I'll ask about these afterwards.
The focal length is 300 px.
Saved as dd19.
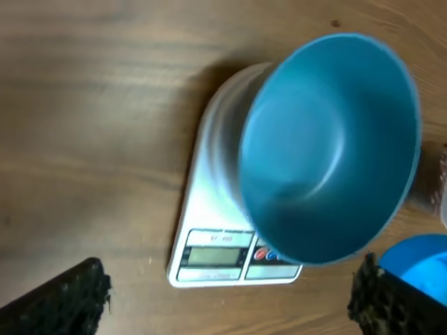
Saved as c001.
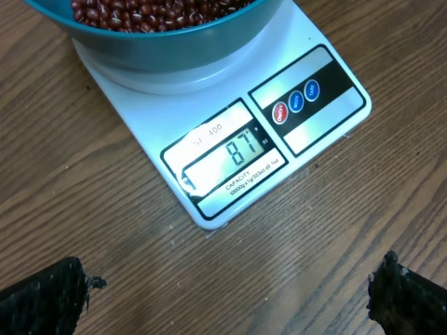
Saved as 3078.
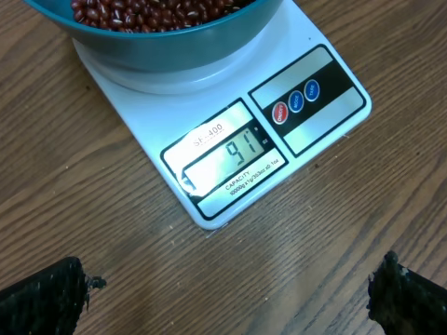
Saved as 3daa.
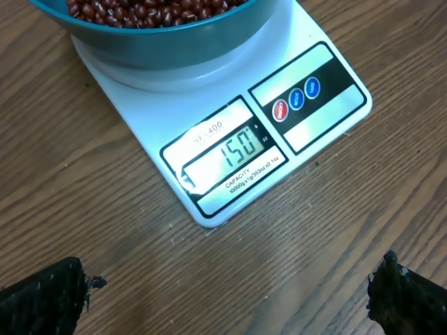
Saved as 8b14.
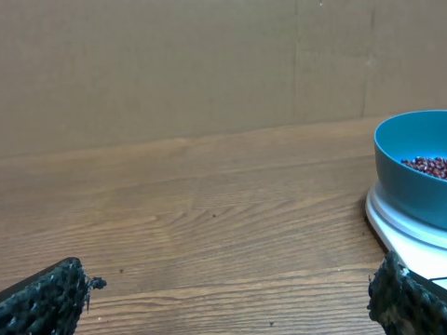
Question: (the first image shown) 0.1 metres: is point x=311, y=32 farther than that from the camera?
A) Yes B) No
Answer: A) Yes

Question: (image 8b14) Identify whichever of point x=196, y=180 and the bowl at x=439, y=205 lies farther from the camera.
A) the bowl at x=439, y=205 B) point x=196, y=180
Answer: B) point x=196, y=180

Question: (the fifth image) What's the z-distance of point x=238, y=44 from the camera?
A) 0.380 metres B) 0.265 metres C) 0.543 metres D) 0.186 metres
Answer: C) 0.543 metres

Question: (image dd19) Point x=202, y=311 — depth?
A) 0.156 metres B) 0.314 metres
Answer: B) 0.314 metres

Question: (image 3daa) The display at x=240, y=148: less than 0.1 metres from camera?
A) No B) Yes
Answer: A) No

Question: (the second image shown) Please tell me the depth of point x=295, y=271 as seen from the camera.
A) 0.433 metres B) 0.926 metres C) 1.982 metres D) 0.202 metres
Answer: D) 0.202 metres

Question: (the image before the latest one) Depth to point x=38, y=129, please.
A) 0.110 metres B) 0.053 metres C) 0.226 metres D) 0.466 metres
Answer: C) 0.226 metres

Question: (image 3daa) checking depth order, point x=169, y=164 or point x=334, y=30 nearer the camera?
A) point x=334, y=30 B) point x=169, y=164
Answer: B) point x=169, y=164

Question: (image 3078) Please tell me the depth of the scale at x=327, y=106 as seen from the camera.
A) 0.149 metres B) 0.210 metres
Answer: B) 0.210 metres

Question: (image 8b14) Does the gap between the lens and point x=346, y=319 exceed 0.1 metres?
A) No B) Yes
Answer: B) Yes

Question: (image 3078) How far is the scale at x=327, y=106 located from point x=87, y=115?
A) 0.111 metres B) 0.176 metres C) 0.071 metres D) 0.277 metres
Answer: B) 0.176 metres

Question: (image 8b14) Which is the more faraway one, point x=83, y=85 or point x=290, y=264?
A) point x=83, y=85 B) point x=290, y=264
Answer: A) point x=83, y=85

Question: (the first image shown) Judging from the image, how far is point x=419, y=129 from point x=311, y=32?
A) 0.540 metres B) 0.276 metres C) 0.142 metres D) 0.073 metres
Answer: C) 0.142 metres

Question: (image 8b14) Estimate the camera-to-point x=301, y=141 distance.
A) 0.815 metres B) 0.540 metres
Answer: B) 0.540 metres

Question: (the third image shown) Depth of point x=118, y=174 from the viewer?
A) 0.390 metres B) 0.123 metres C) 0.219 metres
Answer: C) 0.219 metres

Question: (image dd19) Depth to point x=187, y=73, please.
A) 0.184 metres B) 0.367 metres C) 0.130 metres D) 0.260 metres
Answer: D) 0.260 metres

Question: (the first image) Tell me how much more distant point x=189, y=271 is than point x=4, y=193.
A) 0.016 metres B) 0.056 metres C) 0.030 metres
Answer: B) 0.056 metres

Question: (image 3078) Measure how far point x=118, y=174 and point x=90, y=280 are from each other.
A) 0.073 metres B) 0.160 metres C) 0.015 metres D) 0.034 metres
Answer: A) 0.073 metres

